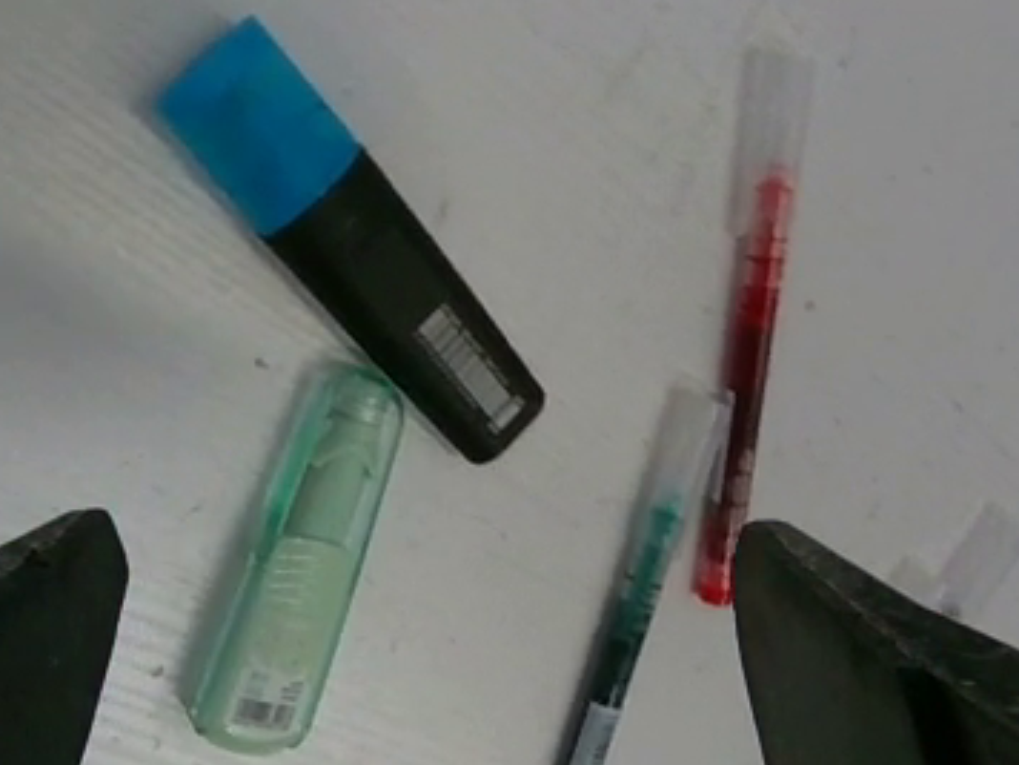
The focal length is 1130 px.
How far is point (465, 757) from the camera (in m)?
0.28
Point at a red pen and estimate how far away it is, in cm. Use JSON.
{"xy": [757, 330], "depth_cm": 28.6}
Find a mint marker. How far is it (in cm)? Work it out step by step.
Position in the image: (299, 554)
Edge pixels: (240, 749), (370, 367)
Size in pixels = √((370 − 240)² + (749 − 367)²) = 404 px
True size ≈ 8.5 cm
Depth = focal length × true size ÷ size in pixels = 1130 × 8.5 ÷ 404 = 23.8 cm
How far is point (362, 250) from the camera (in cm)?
22.4
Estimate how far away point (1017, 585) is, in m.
0.37
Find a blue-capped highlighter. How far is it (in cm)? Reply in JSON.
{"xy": [347, 239], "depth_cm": 22.2}
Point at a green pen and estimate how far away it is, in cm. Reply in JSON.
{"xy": [619, 689], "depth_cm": 28.9}
